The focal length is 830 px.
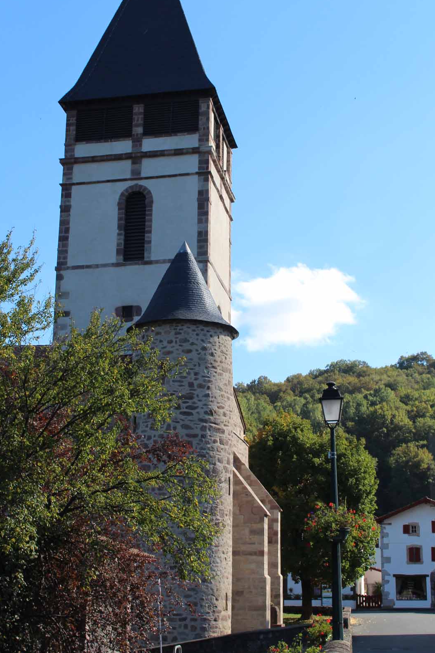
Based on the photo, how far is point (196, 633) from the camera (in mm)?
16445

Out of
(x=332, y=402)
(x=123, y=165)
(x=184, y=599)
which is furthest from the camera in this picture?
(x=123, y=165)

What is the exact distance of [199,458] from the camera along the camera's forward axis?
1704cm

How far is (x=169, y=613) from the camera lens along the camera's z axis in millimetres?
11101

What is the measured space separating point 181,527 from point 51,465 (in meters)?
2.49

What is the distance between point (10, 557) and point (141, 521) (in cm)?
200

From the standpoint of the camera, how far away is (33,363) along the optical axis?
1068 centimetres

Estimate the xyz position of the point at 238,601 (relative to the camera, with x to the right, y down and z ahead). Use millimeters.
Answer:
(480, 6443, 19593)

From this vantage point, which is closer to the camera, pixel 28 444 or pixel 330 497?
pixel 28 444

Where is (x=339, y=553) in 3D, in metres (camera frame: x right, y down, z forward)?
(1.65, 3.09, 11.36)

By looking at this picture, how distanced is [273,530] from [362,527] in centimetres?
671

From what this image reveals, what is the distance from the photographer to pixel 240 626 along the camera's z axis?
19366 mm

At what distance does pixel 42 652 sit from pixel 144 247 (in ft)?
59.9

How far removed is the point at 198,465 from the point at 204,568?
1510 mm

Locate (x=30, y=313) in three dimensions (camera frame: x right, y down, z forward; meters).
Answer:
(-2.62, -0.19, 11.61)

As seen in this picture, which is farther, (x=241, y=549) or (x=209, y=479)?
(x=241, y=549)

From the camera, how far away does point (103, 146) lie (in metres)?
28.2

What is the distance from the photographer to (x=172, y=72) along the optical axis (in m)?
29.0

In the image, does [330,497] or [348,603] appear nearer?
[330,497]

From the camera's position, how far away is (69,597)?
9.64 metres

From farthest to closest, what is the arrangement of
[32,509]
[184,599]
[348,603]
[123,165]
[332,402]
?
[348,603], [123,165], [184,599], [332,402], [32,509]

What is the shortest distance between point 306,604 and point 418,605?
24432 mm

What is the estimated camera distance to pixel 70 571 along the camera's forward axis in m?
9.75
